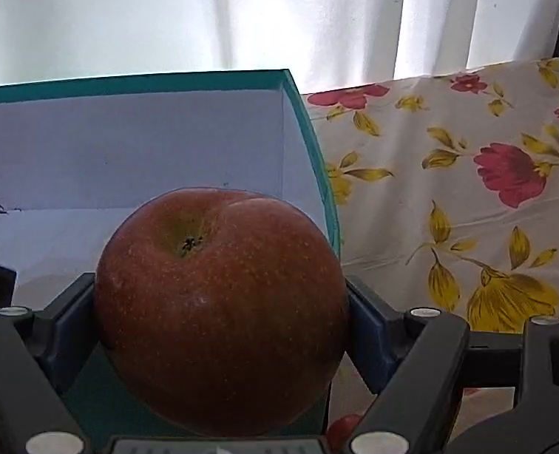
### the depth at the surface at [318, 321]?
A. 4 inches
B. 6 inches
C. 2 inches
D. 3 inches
A.

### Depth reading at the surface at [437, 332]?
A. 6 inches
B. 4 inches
B.

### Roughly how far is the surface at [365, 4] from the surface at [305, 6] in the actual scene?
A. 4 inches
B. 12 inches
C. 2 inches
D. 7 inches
C.

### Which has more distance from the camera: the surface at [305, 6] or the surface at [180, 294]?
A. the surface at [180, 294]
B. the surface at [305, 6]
B.

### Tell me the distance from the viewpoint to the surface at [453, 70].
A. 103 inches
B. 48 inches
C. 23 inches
C.

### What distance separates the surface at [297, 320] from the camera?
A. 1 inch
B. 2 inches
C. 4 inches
C.

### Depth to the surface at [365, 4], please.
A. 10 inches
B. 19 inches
B.

